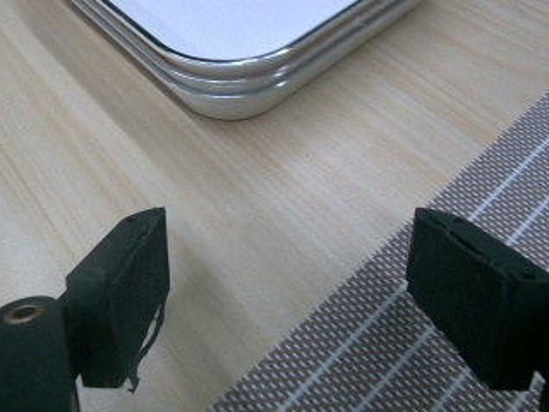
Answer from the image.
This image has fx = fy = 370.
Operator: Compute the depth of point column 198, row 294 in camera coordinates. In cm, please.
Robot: ~10.8 cm
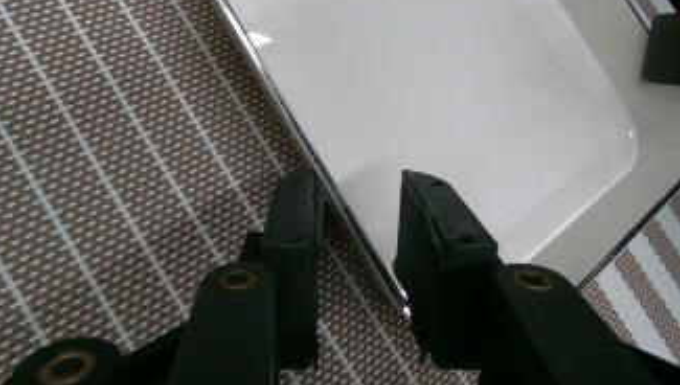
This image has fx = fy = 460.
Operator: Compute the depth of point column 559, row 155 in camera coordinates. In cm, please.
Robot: ~16.4 cm
